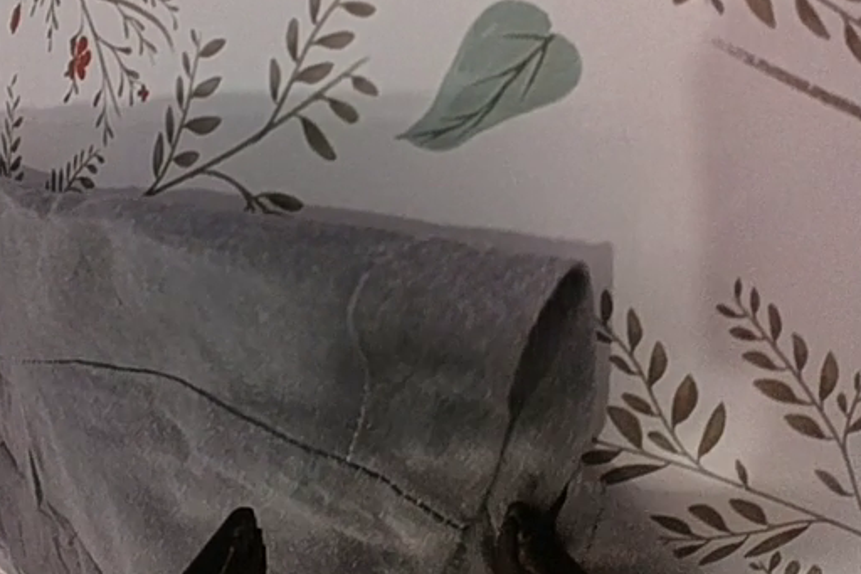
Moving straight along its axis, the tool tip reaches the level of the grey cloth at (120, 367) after 47 mm.
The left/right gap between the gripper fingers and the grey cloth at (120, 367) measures 66 mm to the left.
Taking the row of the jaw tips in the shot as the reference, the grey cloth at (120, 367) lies above it.
